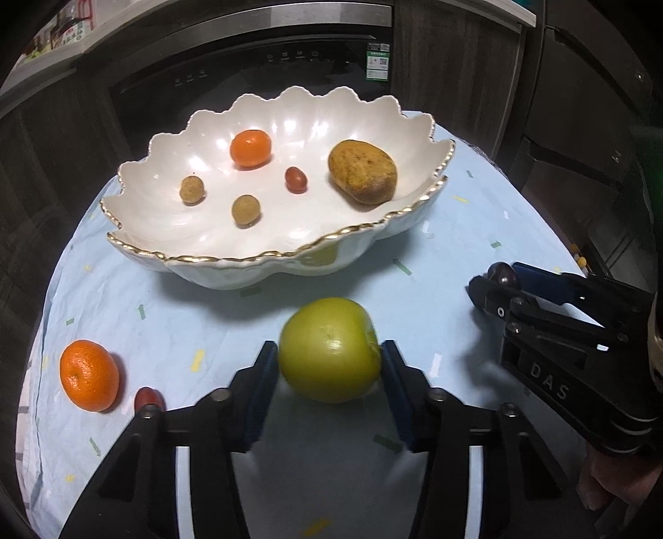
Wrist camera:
distance camera to the point at (137, 373) = 12.4 centimeters
lens-to-point at (359, 241) distance = 10.7 centimeters
the point at (342, 190) distance from lens = 20.9 centimeters
the point at (315, 83) observed depth = 37.6 centimeters
camera distance difference the point at (243, 72) vs the point at (204, 258) = 24.6 centimeters
distance between the point at (342, 190) and the point at (315, 83) = 34.6 centimeters
